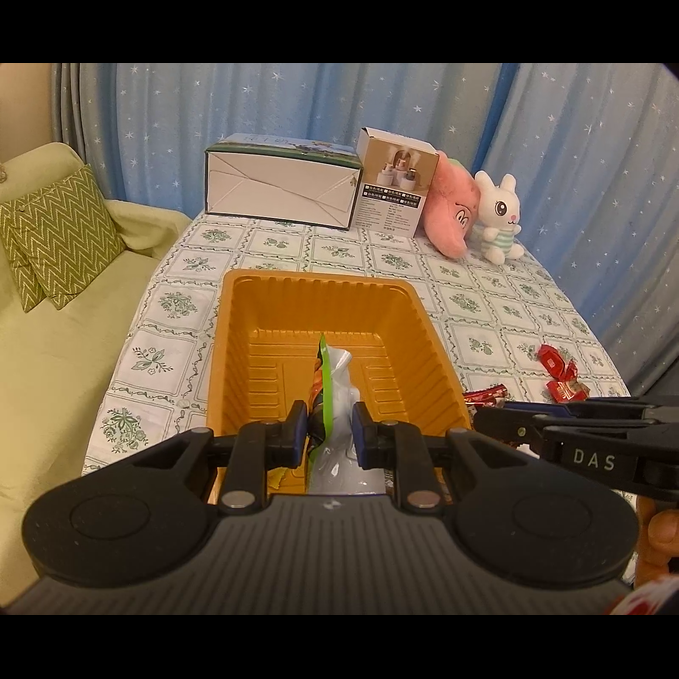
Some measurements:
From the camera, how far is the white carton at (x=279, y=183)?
50.8 cm

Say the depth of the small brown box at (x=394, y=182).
52.7 cm

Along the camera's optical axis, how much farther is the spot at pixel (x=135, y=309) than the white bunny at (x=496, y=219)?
24.2 cm

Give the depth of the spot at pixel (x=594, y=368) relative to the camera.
43.3 cm

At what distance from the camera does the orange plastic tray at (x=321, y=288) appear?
34.6 cm

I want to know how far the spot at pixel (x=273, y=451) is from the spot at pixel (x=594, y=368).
60.8 cm

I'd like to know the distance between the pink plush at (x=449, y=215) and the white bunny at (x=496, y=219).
10.1 cm

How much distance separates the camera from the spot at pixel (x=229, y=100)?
70.8 cm

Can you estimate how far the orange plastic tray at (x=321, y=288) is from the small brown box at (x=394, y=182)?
31.6 cm

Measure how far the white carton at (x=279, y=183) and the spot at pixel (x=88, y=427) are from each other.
70.0 cm

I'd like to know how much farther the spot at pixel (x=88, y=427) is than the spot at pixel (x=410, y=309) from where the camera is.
22.4 cm

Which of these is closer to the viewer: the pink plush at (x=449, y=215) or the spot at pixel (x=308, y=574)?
The spot at pixel (x=308, y=574)

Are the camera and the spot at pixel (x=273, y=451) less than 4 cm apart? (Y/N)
N

